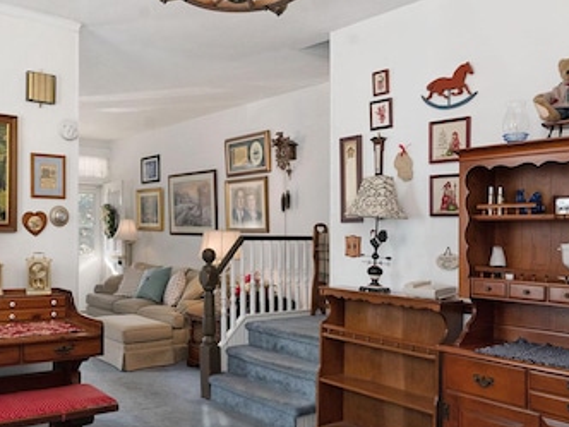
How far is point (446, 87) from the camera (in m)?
3.605
